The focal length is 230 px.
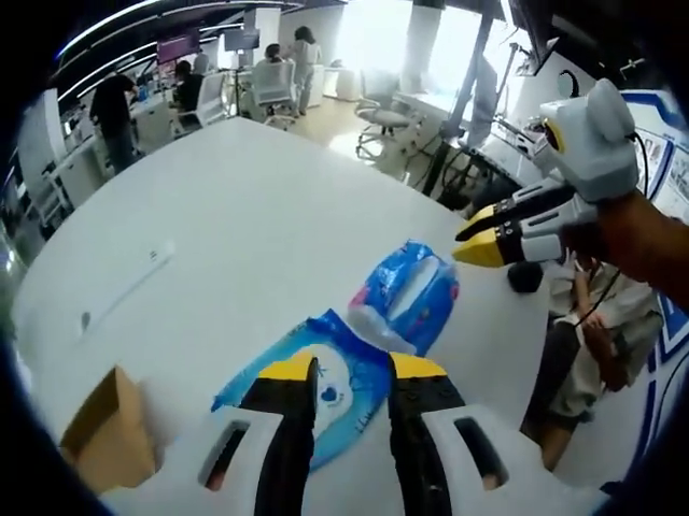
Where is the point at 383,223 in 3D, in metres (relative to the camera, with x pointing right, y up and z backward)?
(0.053, 0.057, -0.390)

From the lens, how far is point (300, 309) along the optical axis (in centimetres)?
27.0

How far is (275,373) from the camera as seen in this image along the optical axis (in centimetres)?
8.5

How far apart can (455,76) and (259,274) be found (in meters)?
4.019

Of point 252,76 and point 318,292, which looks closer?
point 318,292

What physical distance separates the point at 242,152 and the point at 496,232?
23.86 inches

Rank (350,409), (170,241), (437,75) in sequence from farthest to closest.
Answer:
(437,75)
(170,241)
(350,409)

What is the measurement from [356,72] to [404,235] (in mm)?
4314

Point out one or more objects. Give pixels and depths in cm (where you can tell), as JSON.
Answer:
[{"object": "white table", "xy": [237, 214], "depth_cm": 36.0}, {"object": "seated person", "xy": [587, 333]}]

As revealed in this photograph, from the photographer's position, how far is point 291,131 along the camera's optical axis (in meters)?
2.470

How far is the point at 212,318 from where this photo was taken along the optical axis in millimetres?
240

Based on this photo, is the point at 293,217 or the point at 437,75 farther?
the point at 437,75

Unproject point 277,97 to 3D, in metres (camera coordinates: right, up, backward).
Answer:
(-0.891, 1.859, -2.079)

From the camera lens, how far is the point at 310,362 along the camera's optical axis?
0.100m

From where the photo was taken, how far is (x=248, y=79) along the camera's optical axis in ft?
7.191

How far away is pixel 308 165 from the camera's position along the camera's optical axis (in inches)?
19.23

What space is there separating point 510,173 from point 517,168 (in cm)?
9.1

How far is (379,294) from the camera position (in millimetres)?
242
